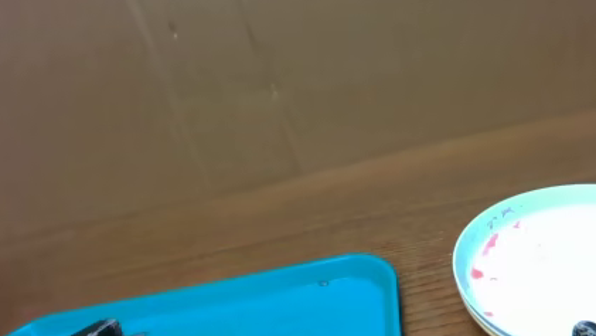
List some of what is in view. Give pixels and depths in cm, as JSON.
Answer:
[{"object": "brown cardboard wall", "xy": [319, 38], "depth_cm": 57.5}]

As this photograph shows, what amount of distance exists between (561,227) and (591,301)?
0.082 meters

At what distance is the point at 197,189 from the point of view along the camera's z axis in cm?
70.1

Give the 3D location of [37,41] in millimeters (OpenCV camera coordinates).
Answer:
(-344, -167, 649)

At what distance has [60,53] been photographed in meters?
0.649

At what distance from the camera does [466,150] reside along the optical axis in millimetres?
553

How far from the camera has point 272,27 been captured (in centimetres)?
58.0

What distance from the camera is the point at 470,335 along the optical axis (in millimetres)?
307

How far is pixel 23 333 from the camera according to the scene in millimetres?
490

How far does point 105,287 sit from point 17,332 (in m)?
0.093

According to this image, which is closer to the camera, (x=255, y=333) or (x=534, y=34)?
(x=255, y=333)

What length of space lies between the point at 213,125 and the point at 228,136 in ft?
0.085

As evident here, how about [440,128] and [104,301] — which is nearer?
[104,301]

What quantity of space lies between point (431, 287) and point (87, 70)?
1.763 ft

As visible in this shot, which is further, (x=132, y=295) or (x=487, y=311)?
(x=132, y=295)

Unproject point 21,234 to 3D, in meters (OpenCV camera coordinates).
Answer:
(-0.453, 0.111, 0.801)

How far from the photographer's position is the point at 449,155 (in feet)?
1.840

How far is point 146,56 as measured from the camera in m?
0.628
